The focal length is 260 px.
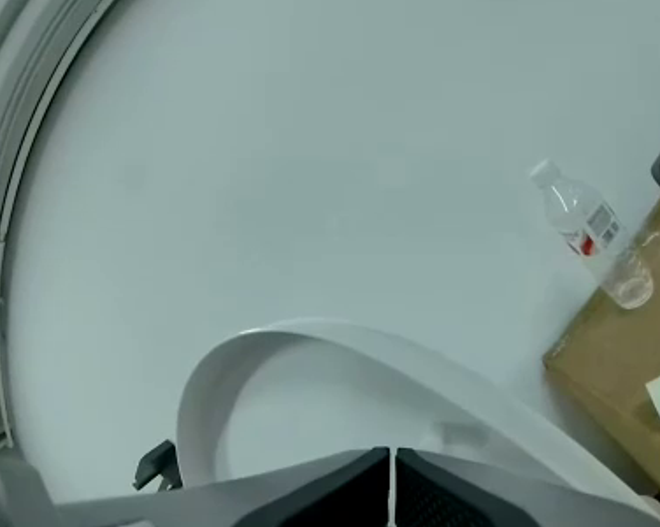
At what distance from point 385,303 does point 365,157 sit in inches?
9.03

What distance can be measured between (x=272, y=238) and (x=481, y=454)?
0.426 metres

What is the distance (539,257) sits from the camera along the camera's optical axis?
0.308 meters

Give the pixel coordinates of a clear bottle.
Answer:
(588,236)

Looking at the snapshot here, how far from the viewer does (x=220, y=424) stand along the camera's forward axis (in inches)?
8.97

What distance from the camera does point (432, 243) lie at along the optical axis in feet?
1.215

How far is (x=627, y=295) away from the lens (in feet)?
0.663

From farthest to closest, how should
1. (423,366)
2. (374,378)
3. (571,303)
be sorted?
(571,303) → (374,378) → (423,366)

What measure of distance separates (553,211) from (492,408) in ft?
0.881

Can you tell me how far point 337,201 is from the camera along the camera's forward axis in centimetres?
42.6

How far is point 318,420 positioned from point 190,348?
457 mm

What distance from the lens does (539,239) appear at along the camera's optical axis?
309 millimetres

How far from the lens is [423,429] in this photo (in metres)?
0.133

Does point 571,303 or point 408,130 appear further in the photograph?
point 408,130

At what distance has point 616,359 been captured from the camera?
166 mm

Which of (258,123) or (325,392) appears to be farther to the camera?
(258,123)

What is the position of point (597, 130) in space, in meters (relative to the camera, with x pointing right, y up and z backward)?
(0.399, 0.245, -0.279)

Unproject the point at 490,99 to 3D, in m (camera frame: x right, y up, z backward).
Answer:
(0.231, 0.273, -0.349)
